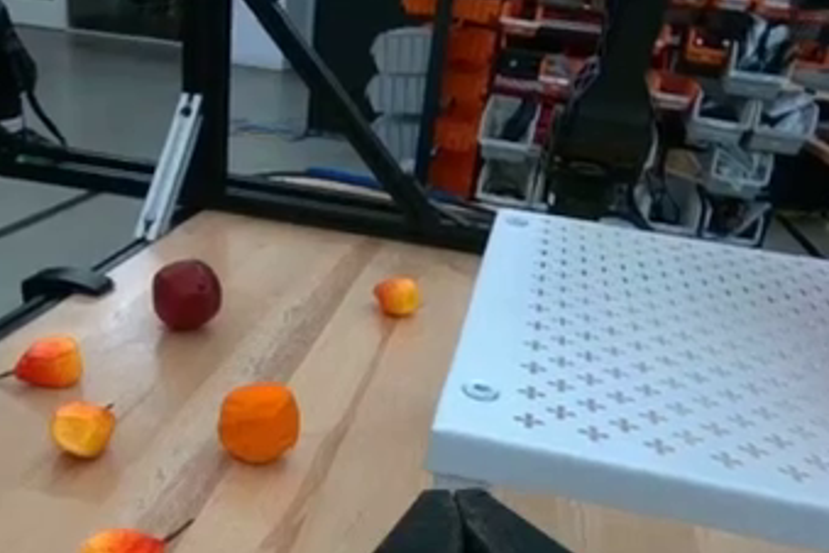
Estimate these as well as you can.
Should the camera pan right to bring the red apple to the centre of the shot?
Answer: No.
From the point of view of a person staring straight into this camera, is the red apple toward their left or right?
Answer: Right.
